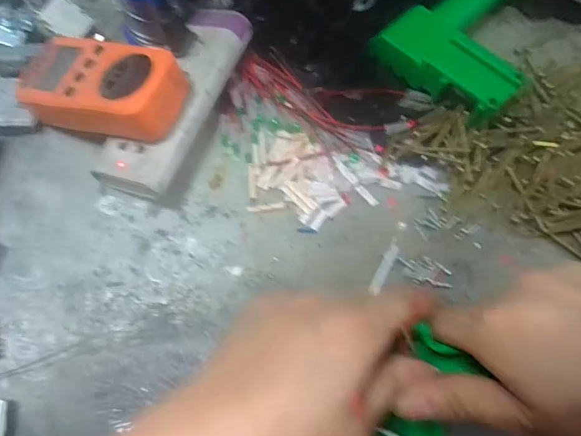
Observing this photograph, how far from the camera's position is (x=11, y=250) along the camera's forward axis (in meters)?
0.29

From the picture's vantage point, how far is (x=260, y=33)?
1.225ft

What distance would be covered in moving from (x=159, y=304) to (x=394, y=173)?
0.21 m

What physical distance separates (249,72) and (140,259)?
18.5 centimetres

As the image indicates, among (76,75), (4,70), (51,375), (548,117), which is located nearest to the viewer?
(51,375)

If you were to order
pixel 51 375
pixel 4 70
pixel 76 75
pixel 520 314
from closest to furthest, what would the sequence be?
pixel 520 314 → pixel 51 375 → pixel 76 75 → pixel 4 70

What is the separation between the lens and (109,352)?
0.27m

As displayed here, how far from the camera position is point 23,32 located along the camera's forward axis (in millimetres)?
341

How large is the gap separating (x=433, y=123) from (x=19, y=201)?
338 mm

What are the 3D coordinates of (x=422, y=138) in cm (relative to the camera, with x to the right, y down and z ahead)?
(10.5, -6.3, 34.4)

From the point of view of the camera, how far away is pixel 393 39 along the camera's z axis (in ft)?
1.15

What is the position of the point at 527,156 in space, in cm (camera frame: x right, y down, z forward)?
(18.5, -4.8, 34.5)

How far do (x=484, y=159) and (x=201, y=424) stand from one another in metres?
0.30

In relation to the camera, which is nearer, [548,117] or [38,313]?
[38,313]

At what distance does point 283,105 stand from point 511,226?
0.672ft

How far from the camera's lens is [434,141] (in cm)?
34.5

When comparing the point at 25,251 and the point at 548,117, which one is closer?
the point at 25,251

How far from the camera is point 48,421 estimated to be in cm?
25.1

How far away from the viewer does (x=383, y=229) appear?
32.6cm

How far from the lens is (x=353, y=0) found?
37.4cm

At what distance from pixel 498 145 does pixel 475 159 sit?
0.03 m

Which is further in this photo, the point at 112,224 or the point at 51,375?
the point at 112,224

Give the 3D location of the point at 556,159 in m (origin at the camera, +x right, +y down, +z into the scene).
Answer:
(0.205, -0.045, 0.341)
